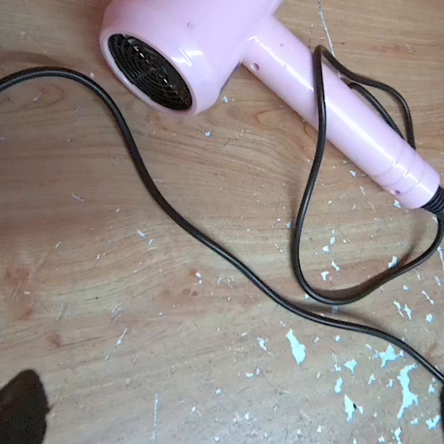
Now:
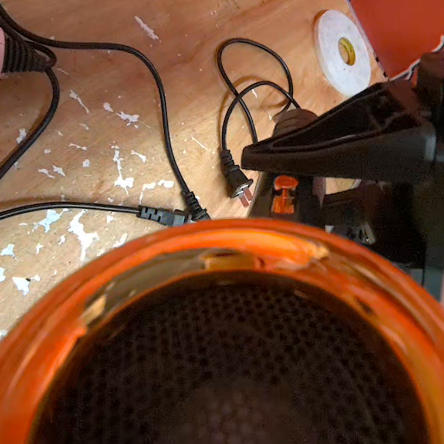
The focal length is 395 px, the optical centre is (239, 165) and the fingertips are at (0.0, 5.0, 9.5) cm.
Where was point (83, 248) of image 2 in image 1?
[402, 406]
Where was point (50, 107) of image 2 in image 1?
[426, 251]
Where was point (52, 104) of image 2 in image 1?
[429, 248]
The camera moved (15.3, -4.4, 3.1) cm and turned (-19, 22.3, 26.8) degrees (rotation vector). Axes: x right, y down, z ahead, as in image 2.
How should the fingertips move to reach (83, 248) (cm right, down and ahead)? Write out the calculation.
Same point in image 1: (402, 406)
Lens distortion: small
Without the rotation = (402, 406) rotated by (19, -22.3, -26.8) degrees = (281, 195)
Shift in x = 281 - 83 = 198 px
Pixels from centre = 281 - 239 = 42 px
Depth = (focal length × move right - pixels from centre × move ahead) / shift = (395 × 15.3 - 42 × 3.1) / 198 = (6043.5 - 130.2) / 198 = 5913.3 / 198 = 29.9 cm
Right of the camera ≈ -11.8 cm
Down from the camera ≈ 5.9 cm
From the fingertips = (right, down, depth) - fingertips = (-11.8, 5.9, 29.9) - (0.0, 5.0, 9.5) = (-11.8, 0.9, 20.4) cm
If I closed now, would that point be between the fingertips? no
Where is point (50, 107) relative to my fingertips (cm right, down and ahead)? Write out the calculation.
Same point in image 1: (426, 251)
Lens distortion: small
Without the rotation = (426, 251) rotated by (19, -22.3, -26.8) degrees = (252, 68)
Shift in x = 252 - 50 = 202 px
Pixels from centre = 252 - 239 = 13 px
Depth = (focal length × move right - pixels from centre × move ahead) / shift = (395 × 15.3 - 13 × 3.1) / 202 = (6043.5 - 40.3) / 202 = 6003.2 / 202 = 29.7 cm
Right of the camera ≈ -14.2 cm
Down from the camera ≈ -4.1 cm
From the fingertips = (right, down, depth) - fingertips = (-14.2, -4.1, 29.7) - (0.0, 5.0, 9.5) = (-14.2, -9.1, 20.2) cm
If I closed now, would that point be between the fingertips? no
